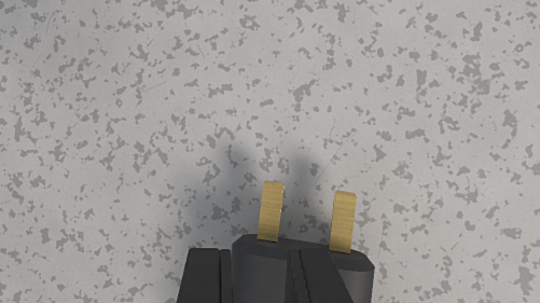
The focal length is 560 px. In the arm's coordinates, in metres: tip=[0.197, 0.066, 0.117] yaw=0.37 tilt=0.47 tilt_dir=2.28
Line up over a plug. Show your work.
Plug: at (268, 271)
Spot straight below the gripper: (272, 228)
Gap right in the image ≈ 0.000 m
Gap up in the image ≈ -0.011 m
Image right, in the arm's axes = (cos(yaw), sin(yaw)) = (cos(0.37), sin(0.37)) = (0.932, 0.362)
Image up, in the arm's axes = (-sin(yaw), cos(yaw)) = (-0.362, 0.932)
Move = gap right × image right + gap up × image up = 0.000 × (0.932, 0.362) + (-0.011) × (-0.362, 0.932) = (0.004, -0.010) m
Goal = tip + move = (0.197, 0.066) + (0.004, -0.010) = (0.201, 0.056) m
Distance to move = √(0.004² + (-0.010)²) = 0.011 m
Lined up to begin with (within 0.02 m)? 0.011 < 0.02, so yes
